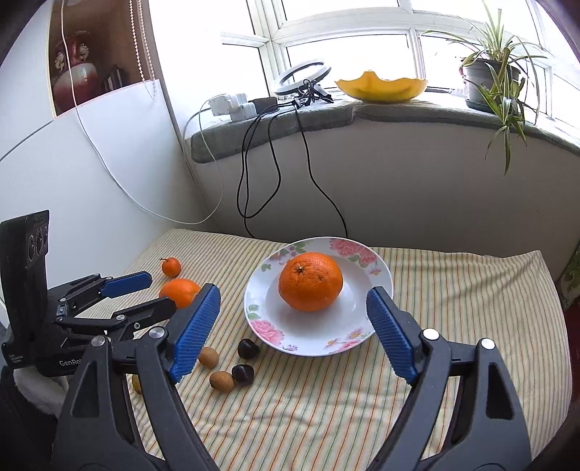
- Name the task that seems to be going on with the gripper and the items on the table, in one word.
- sorting
- Point 240,131 and the large orange at 311,282: distance (cm)? Format: JSON
- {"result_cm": 38.0}
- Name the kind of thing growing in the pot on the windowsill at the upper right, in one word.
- plant
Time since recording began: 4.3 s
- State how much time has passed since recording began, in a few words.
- 4.3 seconds
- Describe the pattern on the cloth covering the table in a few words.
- thin vertical stripes
- which one is more distant the white flowered plate at 347,317 or the small tangerine at 170,267
Format: JSON
- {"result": "small tangerine"}
- From this vantage point, how far off is the large orange at 311,282 (cm)? Format: JSON
- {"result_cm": 23.0}
